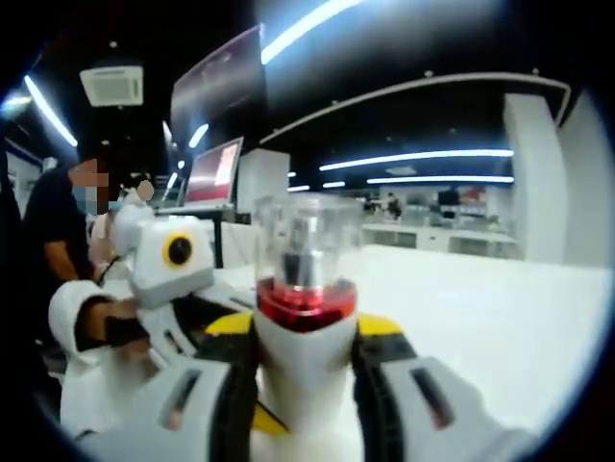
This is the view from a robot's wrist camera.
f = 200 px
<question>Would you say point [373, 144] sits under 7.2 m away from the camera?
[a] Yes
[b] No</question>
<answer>[a]</answer>
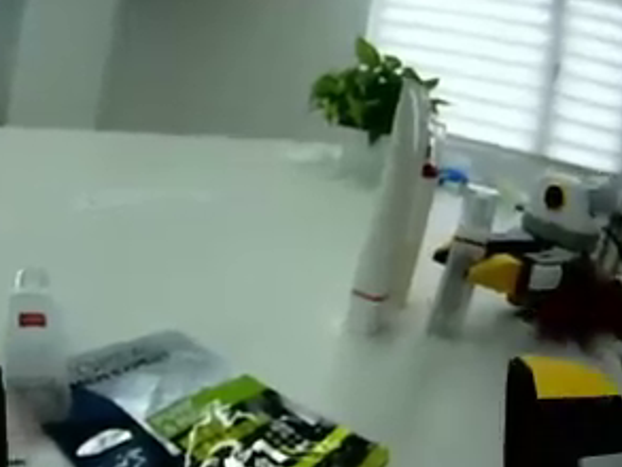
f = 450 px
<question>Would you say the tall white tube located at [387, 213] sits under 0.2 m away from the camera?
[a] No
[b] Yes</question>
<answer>[a]</answer>
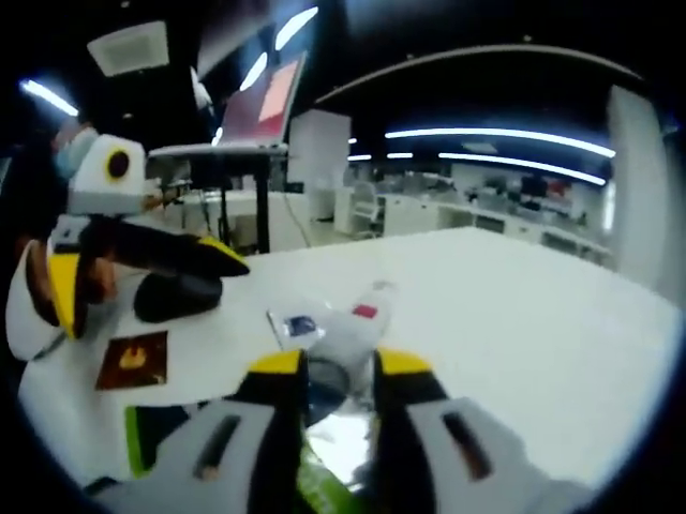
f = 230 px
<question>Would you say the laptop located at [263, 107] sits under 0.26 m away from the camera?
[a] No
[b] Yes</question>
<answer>[a]</answer>
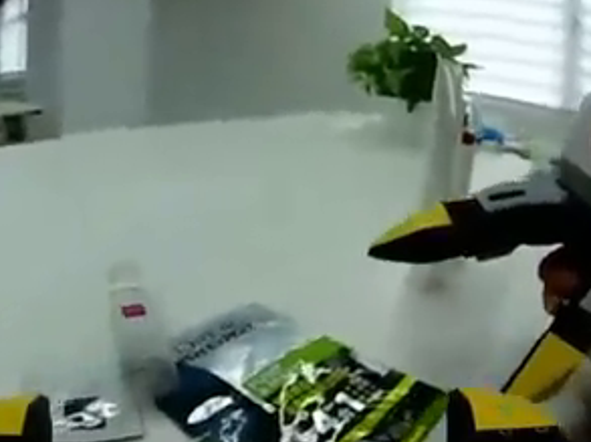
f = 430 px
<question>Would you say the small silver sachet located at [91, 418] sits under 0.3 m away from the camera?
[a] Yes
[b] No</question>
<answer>[a]</answer>
